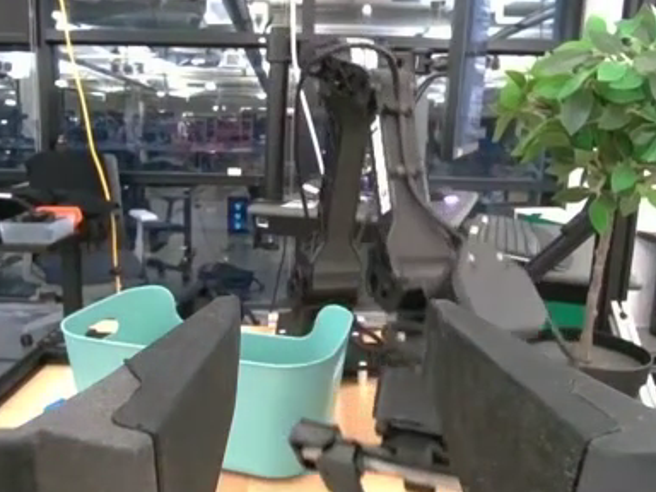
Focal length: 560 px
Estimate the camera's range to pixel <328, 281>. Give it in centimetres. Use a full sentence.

In this image, the depth of pixel <328, 281> is roughly 68.9 cm.

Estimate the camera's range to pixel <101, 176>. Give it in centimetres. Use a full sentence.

In this image, the depth of pixel <101, 176> is roughly 238.6 cm.

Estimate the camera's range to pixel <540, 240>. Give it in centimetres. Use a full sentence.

In this image, the depth of pixel <540, 240> is roughly 117.3 cm.

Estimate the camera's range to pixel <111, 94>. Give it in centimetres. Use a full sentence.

In this image, the depth of pixel <111, 94> is roughly 333.1 cm.

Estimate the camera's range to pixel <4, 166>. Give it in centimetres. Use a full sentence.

In this image, the depth of pixel <4, 166> is roughly 328.2 cm.

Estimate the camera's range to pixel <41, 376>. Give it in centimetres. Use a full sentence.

In this image, the depth of pixel <41, 376> is roughly 66.1 cm.

